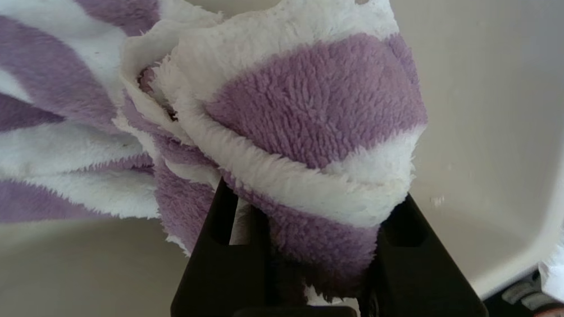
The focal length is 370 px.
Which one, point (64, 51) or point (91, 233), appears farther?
point (91, 233)

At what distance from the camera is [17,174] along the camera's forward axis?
0.546 feet

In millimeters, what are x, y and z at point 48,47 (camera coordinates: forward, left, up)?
(147, 97, 46)

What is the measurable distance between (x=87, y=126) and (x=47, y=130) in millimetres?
18

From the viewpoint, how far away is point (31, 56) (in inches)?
5.72

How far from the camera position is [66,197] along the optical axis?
7.06 inches

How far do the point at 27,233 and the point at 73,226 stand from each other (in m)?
0.024

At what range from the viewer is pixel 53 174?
0.567ft

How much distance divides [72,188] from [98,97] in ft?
0.179

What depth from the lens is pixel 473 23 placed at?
0.220 m

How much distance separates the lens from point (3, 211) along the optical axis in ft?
0.571

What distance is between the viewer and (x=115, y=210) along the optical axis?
18.5 cm

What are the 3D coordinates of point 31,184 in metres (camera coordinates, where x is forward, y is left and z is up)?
(0.173, 0.122, -0.013)

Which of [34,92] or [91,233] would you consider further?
[91,233]

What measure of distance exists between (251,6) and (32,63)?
0.350ft

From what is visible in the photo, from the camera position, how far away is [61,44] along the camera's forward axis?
0.147 m

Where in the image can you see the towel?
[303,109]
